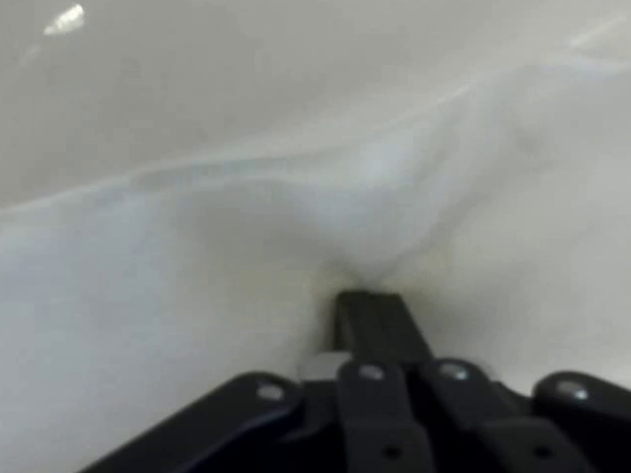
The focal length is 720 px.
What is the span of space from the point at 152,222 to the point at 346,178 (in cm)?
4.2

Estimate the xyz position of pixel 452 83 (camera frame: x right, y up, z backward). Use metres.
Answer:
(0.028, 0.031, -0.153)

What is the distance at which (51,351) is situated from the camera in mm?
156

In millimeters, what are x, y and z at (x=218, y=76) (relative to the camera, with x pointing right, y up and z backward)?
(-19, 31, -141)

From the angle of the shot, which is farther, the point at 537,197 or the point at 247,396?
the point at 537,197

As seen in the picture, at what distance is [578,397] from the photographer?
121 mm

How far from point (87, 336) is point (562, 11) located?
121 mm

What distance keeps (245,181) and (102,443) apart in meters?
0.073

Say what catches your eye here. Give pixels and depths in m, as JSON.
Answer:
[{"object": "linkage bars", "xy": [200, 429], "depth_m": 0.108}]

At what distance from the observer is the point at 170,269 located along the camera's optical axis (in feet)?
0.507

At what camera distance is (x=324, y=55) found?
0.145 meters

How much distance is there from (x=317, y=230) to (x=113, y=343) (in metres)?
0.052

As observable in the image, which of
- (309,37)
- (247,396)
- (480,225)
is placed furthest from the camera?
(480,225)

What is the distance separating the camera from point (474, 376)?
12.9cm

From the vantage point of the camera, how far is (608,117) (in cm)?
16.3

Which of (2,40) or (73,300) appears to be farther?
(73,300)

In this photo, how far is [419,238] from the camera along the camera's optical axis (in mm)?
164

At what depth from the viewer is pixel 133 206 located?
14.7cm
